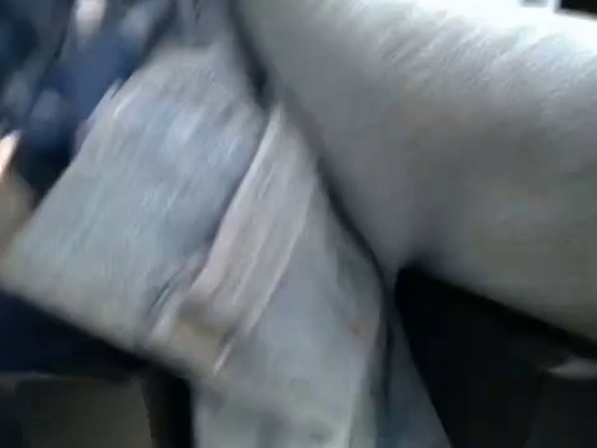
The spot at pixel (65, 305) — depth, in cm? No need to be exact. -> 7
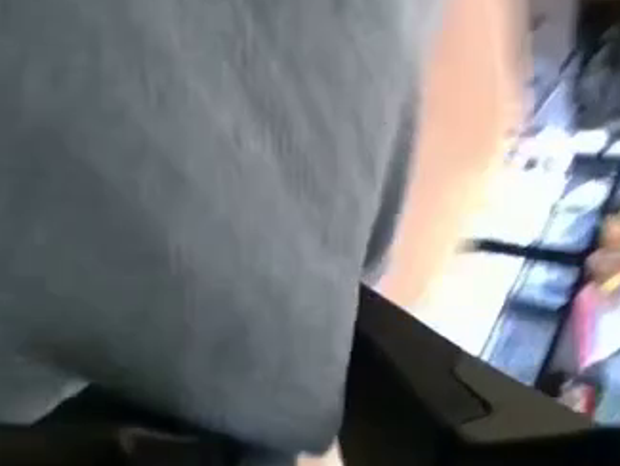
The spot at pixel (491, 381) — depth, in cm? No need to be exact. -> 7
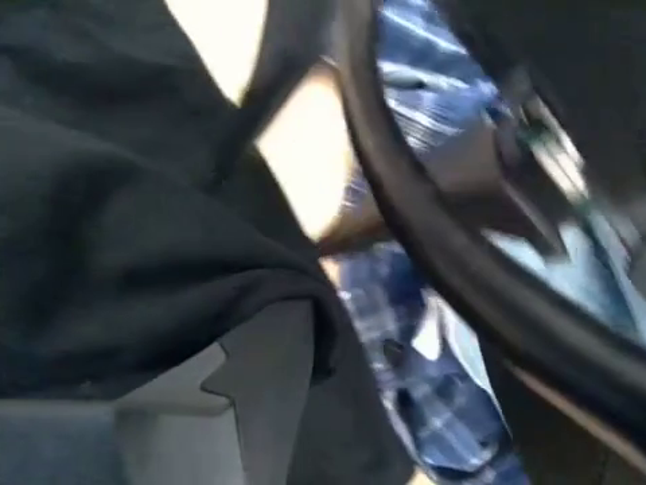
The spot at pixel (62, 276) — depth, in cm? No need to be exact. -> 14
